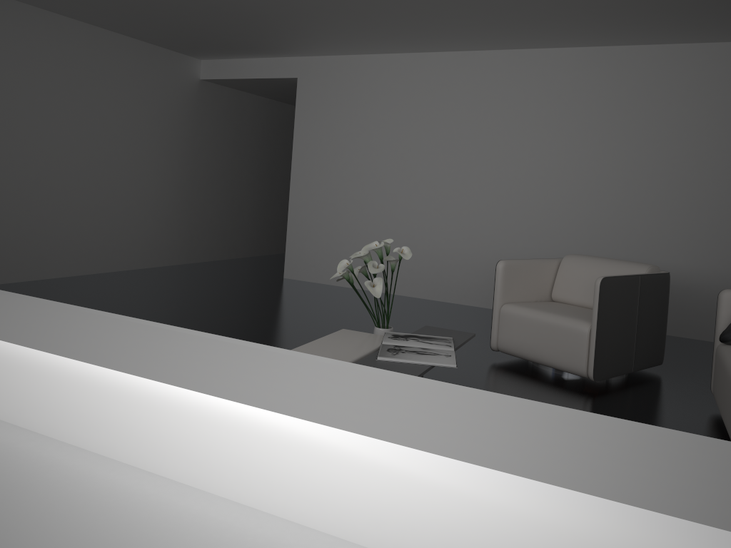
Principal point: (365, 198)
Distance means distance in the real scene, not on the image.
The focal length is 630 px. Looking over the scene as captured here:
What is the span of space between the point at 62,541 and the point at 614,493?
280mm

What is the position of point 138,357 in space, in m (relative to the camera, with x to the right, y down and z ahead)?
(-0.17, 0.12, 0.46)

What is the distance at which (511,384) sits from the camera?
3633mm

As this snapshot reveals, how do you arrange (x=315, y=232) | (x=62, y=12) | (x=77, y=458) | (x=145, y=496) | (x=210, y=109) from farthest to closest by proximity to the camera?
(x=210, y=109), (x=315, y=232), (x=62, y=12), (x=77, y=458), (x=145, y=496)

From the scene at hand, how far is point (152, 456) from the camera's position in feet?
1.35

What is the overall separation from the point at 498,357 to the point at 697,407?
3.98 feet

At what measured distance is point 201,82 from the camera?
771cm

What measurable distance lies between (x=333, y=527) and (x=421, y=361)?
249 cm

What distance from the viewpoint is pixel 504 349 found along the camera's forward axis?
13.4ft

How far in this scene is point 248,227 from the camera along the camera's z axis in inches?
345

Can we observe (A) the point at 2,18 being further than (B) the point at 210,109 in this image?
No

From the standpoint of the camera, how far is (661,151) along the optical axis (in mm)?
5431

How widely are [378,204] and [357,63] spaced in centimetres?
153

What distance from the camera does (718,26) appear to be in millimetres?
4803

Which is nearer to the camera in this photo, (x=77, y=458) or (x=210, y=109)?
(x=77, y=458)

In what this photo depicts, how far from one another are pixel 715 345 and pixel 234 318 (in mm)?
3249

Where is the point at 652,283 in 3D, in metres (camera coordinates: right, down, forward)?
(1.81, 0.54, 3.97)

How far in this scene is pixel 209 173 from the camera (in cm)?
796

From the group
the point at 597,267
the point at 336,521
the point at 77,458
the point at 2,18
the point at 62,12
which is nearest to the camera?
the point at 336,521

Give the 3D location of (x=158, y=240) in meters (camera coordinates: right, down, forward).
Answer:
(-2.39, 0.48, 7.24)

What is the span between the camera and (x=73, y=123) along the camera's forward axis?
611 cm

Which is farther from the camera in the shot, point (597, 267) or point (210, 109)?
point (210, 109)

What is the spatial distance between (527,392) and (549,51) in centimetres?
350
